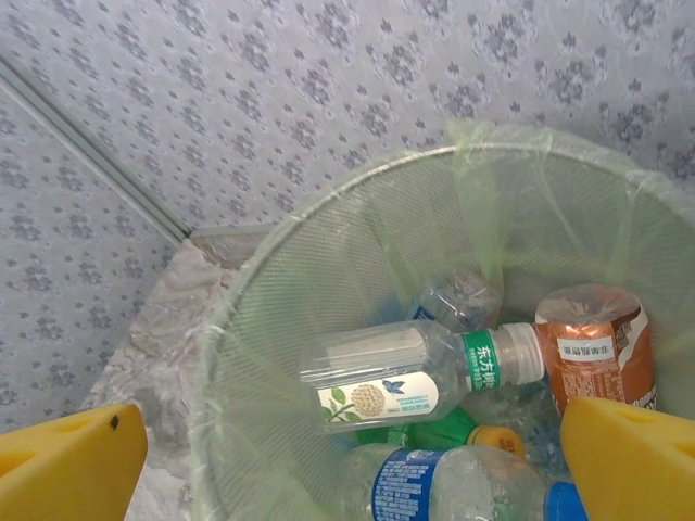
- If the arm reached for the image centre instead of the bin at <544, 211>, which way would it be off from the bin at <544, 211>, right or left?
- left
- If the blue cap at <563, 505> were pushed to the left in the image, would it end up nearer the photo's centre?
- yes
- Cutting away the image from the bottom up, is the white label at <404, 395> gone before the blue label at <404, 478>?
- no
- Which way should the wrist camera pan, left or right, to push the green bottle at <457, 429> out of the image soonest?
- left
- Suppose a sound pulse were emitted from the camera. Which would it hit sooner, the white label at <404, 395> or the blue cap at <563, 505>?
- the blue cap
